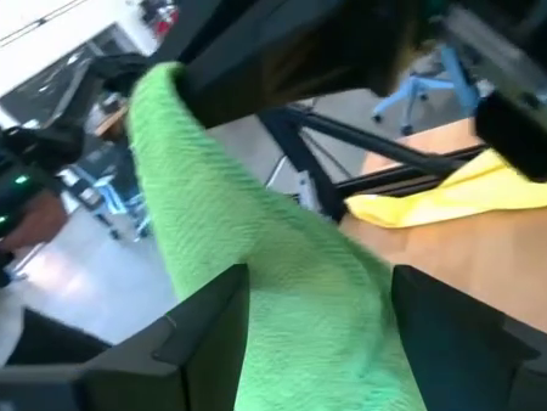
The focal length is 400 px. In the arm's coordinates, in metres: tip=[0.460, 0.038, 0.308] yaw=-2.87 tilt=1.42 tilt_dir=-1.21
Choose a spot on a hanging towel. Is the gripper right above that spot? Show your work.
Hanging towel: at (305, 292)
Going straight down, the gripper lands at: (328, 283)
Offset right in the image ≈ -0.005 m
Offset up in the image ≈ -0.003 m
Image right, in the arm's axes = (cos(yaw), sin(yaw)) = (cos(-2.87), sin(-2.87)) = (-0.963, -0.268)
Image up, in the arm's axes = (-sin(yaw), cos(yaw)) = (0.268, -0.963)
Move = offset right × image right + offset up × image up = -0.005 × (-0.963, -0.268) + (-0.003) × (0.268, -0.963) = (0.004, 0.004) m
New position = tip + move = (0.460, 0.038) + (0.004, 0.004) = (0.464, 0.042) m
Length of the move = √(0.004² + 0.004²) = 0.006 m
Lined up (within 0.02 m)? 0.006 < 0.02, so yes
